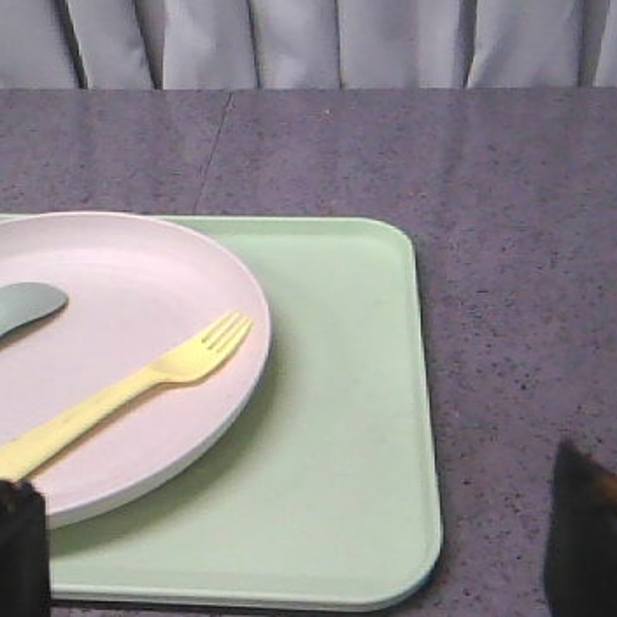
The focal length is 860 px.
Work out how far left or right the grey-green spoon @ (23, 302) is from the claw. left 13.8 cm
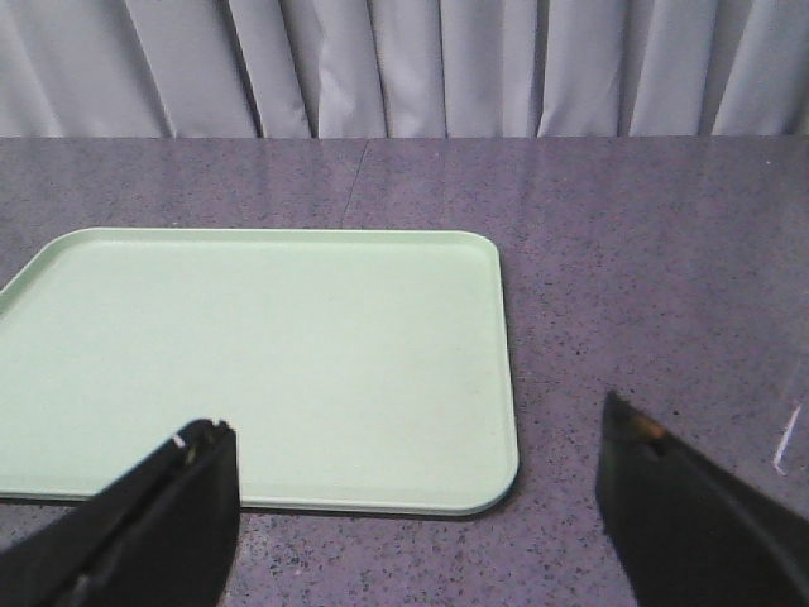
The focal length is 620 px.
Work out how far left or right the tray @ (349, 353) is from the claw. left 4.0 cm
